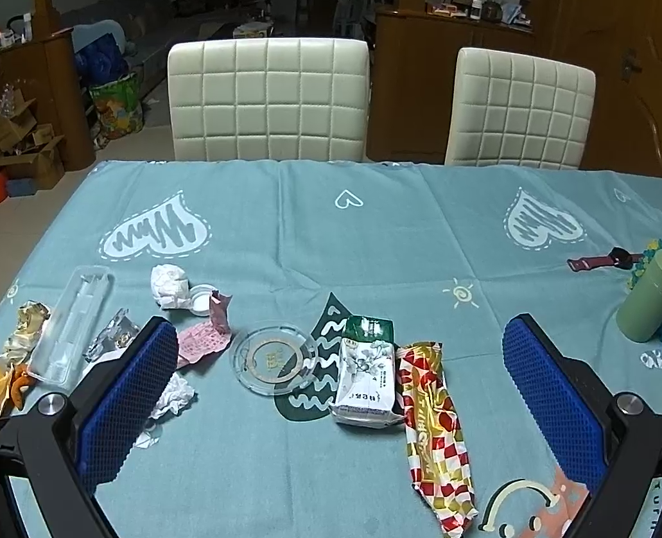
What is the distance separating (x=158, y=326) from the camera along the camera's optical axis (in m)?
0.106

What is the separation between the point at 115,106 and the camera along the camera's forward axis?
7.369ft

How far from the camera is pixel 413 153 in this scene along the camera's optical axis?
2160mm

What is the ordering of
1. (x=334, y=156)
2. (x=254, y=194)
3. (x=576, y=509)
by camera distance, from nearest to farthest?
(x=576, y=509) < (x=254, y=194) < (x=334, y=156)

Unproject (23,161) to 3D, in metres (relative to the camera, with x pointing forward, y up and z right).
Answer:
(1.728, 0.547, -1.804)

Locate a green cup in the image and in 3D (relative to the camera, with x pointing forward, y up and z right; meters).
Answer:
[652, 293], at (0.363, -0.046, 0.387)

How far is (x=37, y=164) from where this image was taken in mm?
1787

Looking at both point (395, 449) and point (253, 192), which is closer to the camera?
point (395, 449)

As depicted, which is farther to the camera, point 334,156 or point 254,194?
point 334,156

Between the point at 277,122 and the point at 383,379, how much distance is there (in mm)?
567

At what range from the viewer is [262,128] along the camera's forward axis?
0.738 m

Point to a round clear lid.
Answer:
[273,357]

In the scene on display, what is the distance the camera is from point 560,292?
18.56 inches

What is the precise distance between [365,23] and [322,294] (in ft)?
15.979

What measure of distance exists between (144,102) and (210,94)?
2775 mm

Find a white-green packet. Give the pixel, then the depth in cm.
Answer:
[366,373], 35.1 cm

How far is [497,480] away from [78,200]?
0.716 metres

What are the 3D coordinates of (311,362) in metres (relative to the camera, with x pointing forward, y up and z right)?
(0.399, -0.096, -0.020)

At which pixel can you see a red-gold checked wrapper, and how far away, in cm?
(434, 438), 32.8 cm

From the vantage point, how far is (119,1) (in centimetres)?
326.3

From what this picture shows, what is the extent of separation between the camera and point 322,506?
0.291m
